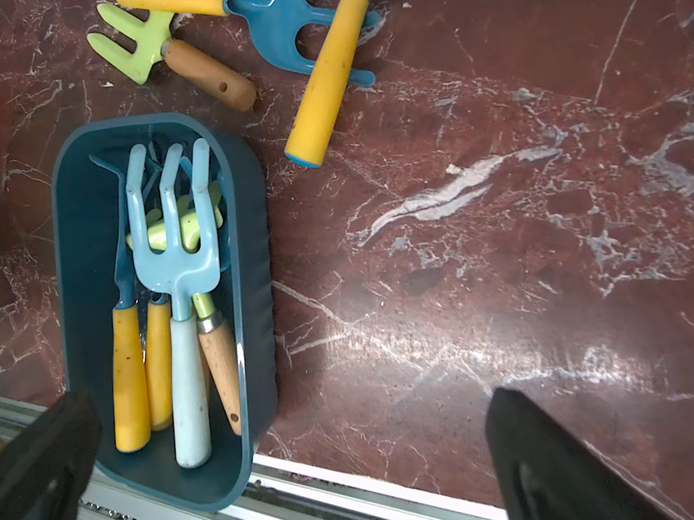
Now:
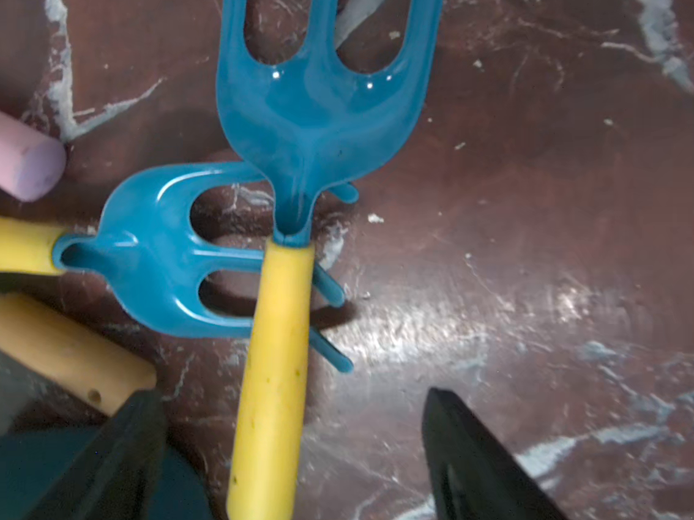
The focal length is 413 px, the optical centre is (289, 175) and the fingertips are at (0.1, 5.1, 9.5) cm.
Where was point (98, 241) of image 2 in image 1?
out of view
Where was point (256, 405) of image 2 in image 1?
[316, 77]
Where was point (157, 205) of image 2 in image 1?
out of view
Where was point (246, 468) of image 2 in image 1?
[305, 114]
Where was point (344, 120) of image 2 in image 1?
out of view
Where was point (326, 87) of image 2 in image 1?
out of view
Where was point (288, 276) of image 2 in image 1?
[352, 6]
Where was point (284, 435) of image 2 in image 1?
[330, 96]
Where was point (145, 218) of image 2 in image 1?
out of view
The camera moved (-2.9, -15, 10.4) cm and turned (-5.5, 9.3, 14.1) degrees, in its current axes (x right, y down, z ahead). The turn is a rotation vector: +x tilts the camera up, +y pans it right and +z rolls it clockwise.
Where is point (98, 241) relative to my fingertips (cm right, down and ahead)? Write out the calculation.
Same point in image 1: out of view, so can't triangulate
Depth ≈ 16.0 cm
Right of the camera ≈ -7.4 cm
Down from the camera ≈ 2.4 cm
From the fingertips = (right, down, depth) - fingertips = (-7.4, 2.4, 16.0) - (0.1, 5.1, 9.5) = (-7.5, -2.7, 6.5) cm
Would closing now pinch that exact spot? no
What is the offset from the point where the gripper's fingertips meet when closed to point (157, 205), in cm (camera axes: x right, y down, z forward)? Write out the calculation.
Same point in image 1: out of view, so can't triangulate
Depth ≈ 15.1 cm
Right of the camera = (x - centre x) · depth / focal length = (157 - 289) · 15.1 / 413 = -4.8 cm
Down from the camera = (y - centre y) · depth / focal length = (205 - 175) · 15.1 / 413 = 1.1 cm
From the fingertips = (right, down, depth) - fingertips = (-4.8, 1.1, 15.1) - (0.1, 5.1, 9.5) = (-4.9, -4.0, 5.6) cm
Would closing now pinch that exact spot? no
